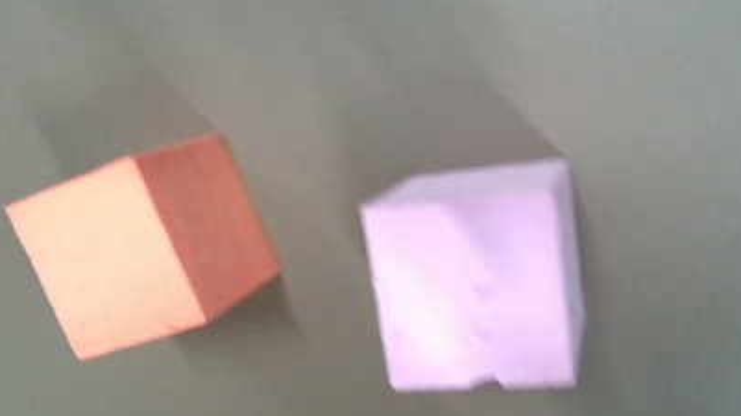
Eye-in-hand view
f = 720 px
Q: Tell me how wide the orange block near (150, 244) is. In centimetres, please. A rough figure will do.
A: 8 centimetres
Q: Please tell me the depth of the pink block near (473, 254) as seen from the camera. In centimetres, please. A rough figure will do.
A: 22 centimetres
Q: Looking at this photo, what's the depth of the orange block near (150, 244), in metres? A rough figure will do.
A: 0.24 metres
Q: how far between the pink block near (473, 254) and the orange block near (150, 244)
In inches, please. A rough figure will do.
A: 4 inches
